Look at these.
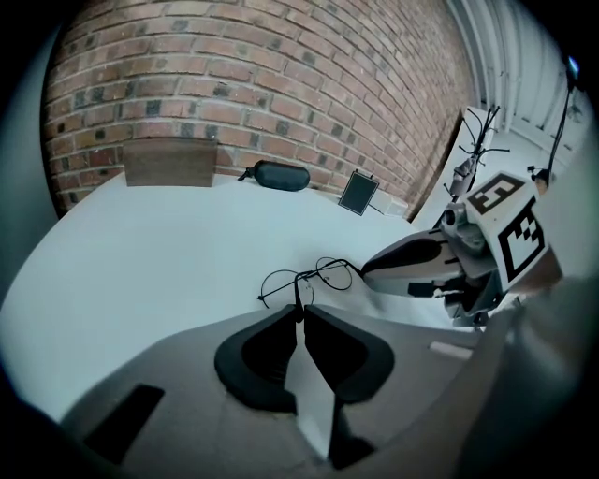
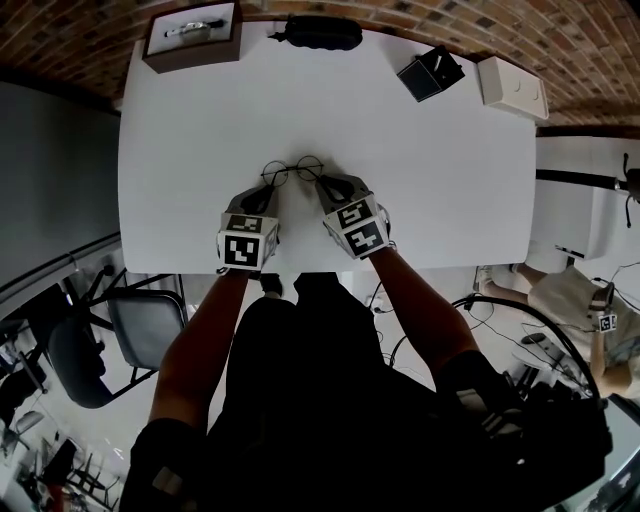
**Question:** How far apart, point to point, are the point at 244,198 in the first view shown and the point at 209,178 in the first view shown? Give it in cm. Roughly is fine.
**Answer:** 9 cm

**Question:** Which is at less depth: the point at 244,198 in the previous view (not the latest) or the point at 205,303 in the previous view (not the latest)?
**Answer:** the point at 205,303 in the previous view (not the latest)

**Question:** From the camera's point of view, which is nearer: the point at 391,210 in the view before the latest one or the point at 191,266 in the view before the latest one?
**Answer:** the point at 191,266 in the view before the latest one

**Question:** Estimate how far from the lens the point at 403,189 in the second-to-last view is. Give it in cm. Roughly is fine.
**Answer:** 84 cm

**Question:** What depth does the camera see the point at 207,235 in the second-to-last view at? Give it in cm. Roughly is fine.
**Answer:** 17 cm

